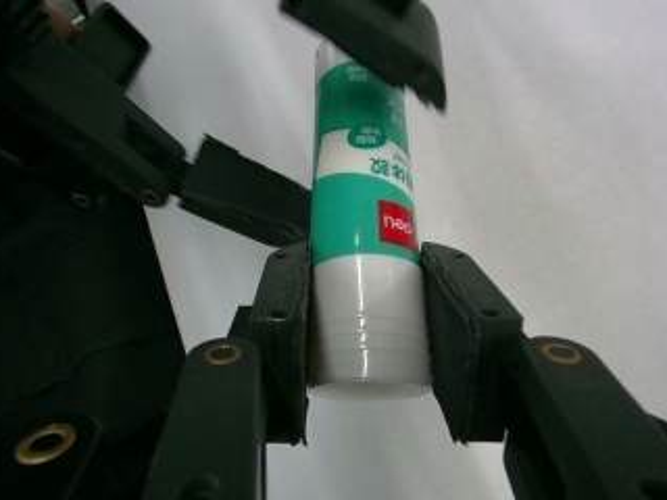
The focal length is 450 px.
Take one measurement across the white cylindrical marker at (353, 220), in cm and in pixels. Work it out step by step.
Real size ≈ 1.9 cm
Edges: (313, 220), (413, 220)
Size in pixels = 413 - 313 = 100 px
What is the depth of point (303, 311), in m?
0.071
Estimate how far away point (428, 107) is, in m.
0.198
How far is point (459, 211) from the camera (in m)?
0.184
